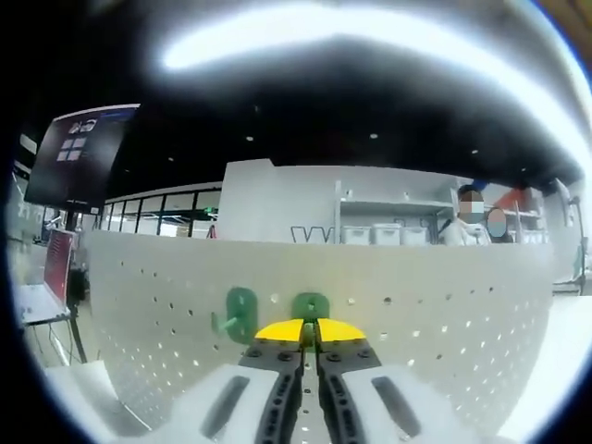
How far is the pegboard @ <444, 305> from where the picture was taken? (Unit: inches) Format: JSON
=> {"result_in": 4.3}
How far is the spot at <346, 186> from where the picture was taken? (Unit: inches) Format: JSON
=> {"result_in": 108.0}
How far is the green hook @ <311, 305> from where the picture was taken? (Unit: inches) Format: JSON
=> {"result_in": 4.7}
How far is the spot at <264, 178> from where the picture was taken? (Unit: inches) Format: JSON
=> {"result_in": 111.8}
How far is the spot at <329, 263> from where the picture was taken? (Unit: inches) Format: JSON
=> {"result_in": 4.9}
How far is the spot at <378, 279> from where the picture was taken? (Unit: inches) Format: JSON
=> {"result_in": 4.7}
